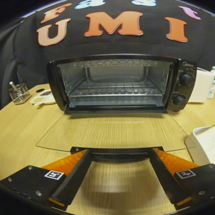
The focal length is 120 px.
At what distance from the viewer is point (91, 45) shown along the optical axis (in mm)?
680

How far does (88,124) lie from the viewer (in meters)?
0.31

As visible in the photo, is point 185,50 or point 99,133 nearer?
point 99,133

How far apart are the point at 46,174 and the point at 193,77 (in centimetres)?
33.4

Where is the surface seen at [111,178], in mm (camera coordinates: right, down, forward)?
(3, 146, 173)

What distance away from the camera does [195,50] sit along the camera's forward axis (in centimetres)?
55.1

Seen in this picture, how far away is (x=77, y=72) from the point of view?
367 mm

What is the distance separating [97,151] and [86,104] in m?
0.20

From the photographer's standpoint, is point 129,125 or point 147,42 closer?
point 129,125

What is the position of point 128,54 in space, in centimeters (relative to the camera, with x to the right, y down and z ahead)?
(4.2, -13.1, 22.4)

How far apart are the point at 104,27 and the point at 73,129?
72.9 cm

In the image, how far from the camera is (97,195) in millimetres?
141

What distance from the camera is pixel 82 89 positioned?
1.303 ft

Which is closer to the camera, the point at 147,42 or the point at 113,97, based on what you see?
the point at 113,97

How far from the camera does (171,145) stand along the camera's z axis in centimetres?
22.4

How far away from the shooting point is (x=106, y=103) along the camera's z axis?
0.34 meters

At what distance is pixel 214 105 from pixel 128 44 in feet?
2.11
